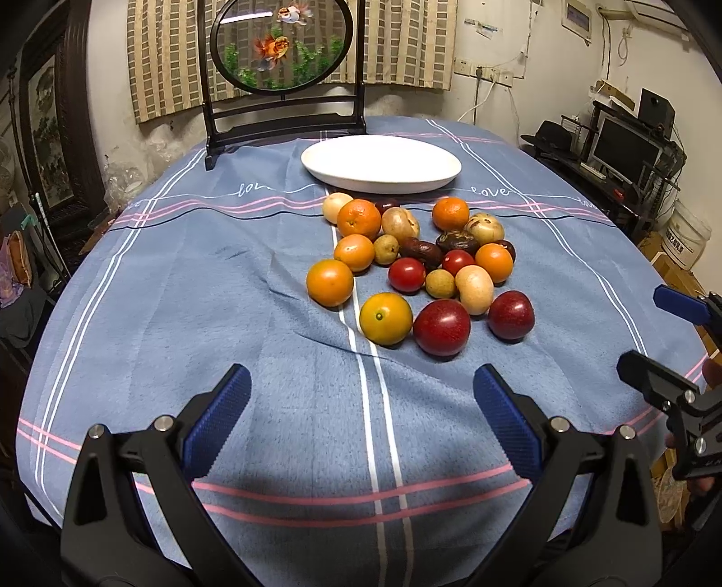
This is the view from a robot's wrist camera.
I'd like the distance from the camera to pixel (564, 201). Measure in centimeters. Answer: Pixel (564, 201) sits about 39.0 centimeters away.
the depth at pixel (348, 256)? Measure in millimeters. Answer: About 243 millimeters from the camera.
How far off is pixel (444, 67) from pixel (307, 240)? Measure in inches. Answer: 43.4 inches
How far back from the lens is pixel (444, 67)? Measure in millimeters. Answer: 852 millimeters, roughly.
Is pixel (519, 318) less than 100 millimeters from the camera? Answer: no
